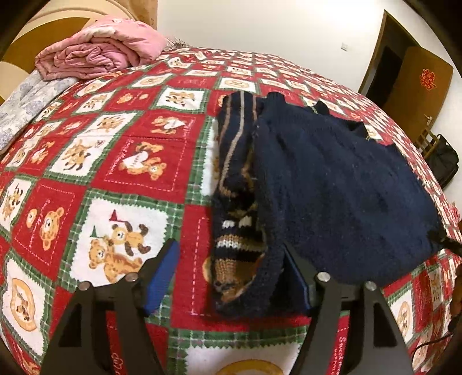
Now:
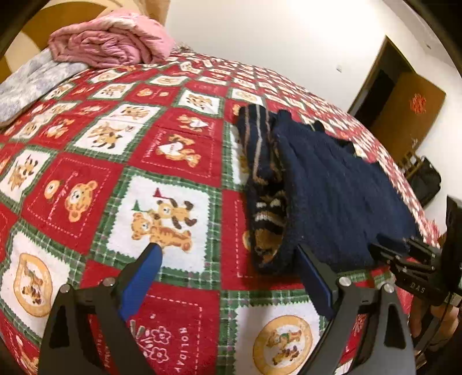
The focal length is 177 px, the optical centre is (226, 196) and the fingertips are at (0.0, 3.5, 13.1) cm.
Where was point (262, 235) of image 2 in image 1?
[223, 266]
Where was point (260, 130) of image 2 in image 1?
[244, 121]
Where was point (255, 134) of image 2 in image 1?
[234, 127]
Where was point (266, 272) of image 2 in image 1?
[226, 312]
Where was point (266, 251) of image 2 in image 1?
[228, 286]
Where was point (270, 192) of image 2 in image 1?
[242, 205]
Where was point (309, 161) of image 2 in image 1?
[299, 157]
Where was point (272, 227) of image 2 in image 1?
[238, 254]
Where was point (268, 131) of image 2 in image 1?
[254, 120]
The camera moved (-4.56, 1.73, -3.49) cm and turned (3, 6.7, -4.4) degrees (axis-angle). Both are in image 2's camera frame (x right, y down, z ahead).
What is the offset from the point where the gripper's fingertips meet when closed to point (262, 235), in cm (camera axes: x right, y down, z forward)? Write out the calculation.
In image 1: (223, 266)
Lens distortion: small
With the camera's turn undone = (223, 266) rotated by (-3, -6.7, 4.4) degrees = (196, 277)
Shift in x = 196 - 262 = -66 px
Pixels from centre = 196 - 226 = -30 px
Depth = (focal length × move right - pixels from centre × move ahead) / shift = (177 × (-4.56) - (-30) × (-3.49)) / (-66) = (-807.12 - 104.7) / (-66) = -911.82 / (-66) = 13.8 cm
Right of the camera ≈ 2.9 cm
Down from the camera ≈ 3.2 cm
From the fingertips = (right, down, depth) - fingertips = (2.9, 3.2, 13.8) - (0.0, 3.5, 13.1) = (2.9, -0.3, 0.7) cm
Would the fingertips close on that exact spot? maybe
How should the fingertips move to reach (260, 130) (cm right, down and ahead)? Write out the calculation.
In image 1: (244, 121)
Lens distortion: small
With the camera's turn undone = (244, 121) rotated by (-3, -6.7, 4.4) degrees = (228, 133)
Shift in x = 228 - 260 = -32 px
Pixels from centre = 228 - 226 = 2 px
Depth = (focal length × move right - pixels from centre × move ahead) / shift = (177 × (-4.56) - 2 × (-3.49)) / (-32) = (-807.12 - (-6.98)) / (-32) = -800.14 / (-32) = 25.0 cm
Right of the camera ≈ 5.2 cm
Down from the camera ≈ -10.0 cm
From the fingertips = (right, down, depth) - fingertips = (5.2, -10.0, 25.0) - (0.0, 3.5, 13.1) = (5.2, -13.5, 11.9) cm
Would the fingertips close on that exact spot? no
